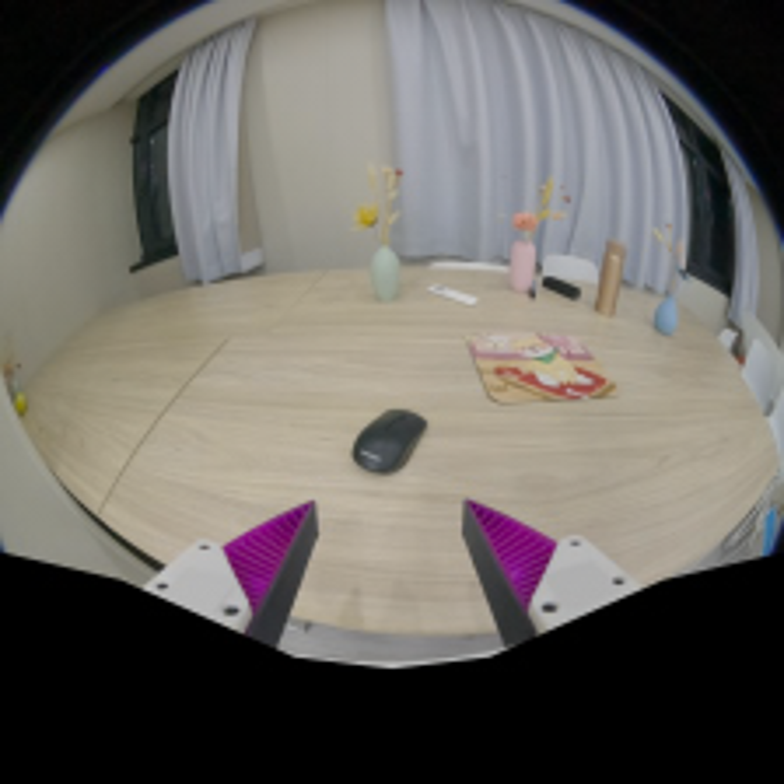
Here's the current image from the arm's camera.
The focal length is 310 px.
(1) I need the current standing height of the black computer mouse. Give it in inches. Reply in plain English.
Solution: It's 1.3 inches tall.
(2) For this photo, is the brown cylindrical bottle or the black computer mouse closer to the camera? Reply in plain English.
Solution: The black computer mouse is closest.
